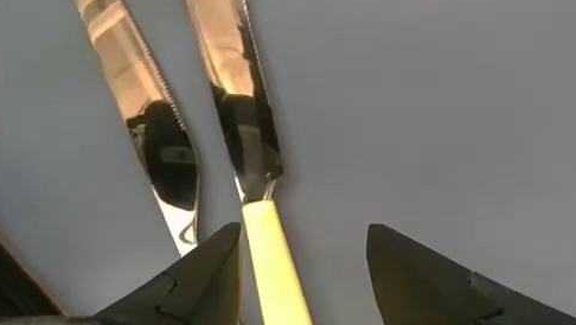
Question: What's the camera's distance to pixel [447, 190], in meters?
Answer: approximately 0.119 m

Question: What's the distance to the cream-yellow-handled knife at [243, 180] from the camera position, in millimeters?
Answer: approximately 114 mm

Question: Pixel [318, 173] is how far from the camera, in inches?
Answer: approximately 4.7 in

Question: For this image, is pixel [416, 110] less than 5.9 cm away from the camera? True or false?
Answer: false

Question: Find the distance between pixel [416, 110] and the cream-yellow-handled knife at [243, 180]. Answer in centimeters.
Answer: approximately 5.4 cm

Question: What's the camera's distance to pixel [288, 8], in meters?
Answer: approximately 0.106 m

